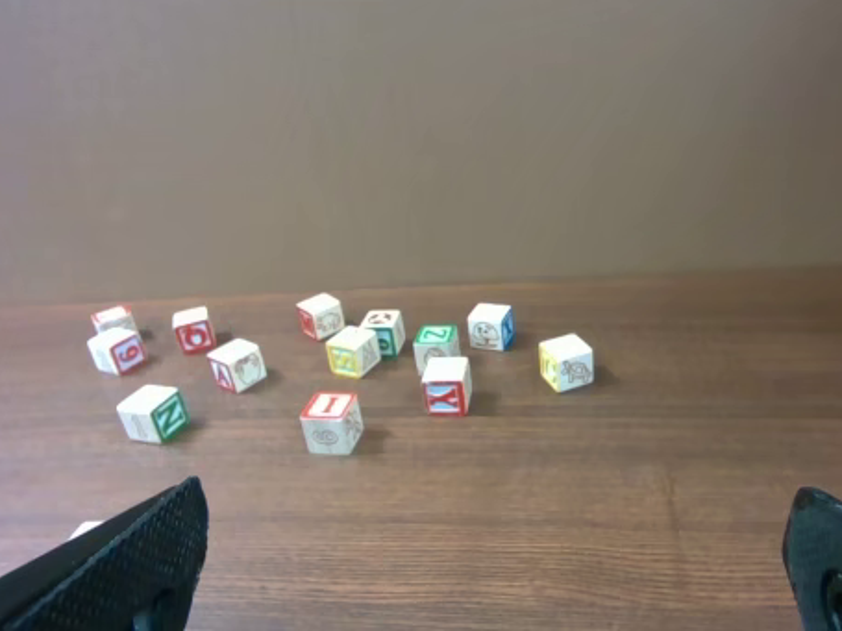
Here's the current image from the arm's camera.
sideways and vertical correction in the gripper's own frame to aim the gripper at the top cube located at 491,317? 0.6 centimeters to the left, 15.3 centimeters down
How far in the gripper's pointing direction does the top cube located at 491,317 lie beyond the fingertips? Approximately 37.7 centimeters
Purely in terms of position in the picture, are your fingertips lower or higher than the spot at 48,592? Higher
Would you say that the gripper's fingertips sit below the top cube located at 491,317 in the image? Yes
